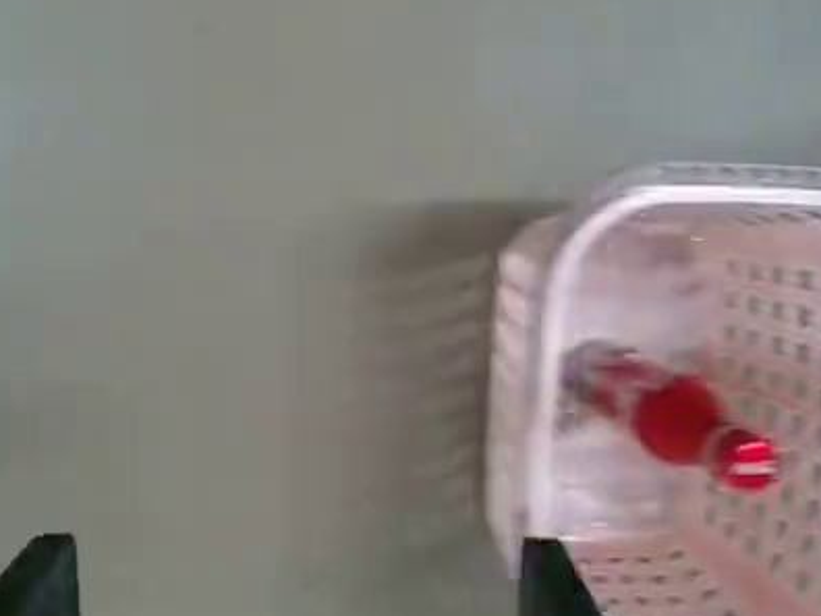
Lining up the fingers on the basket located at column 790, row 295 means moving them 0.263 metres to the right and 0.009 metres up.
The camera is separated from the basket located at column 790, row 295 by 0.467 metres.
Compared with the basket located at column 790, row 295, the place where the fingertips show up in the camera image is lower.
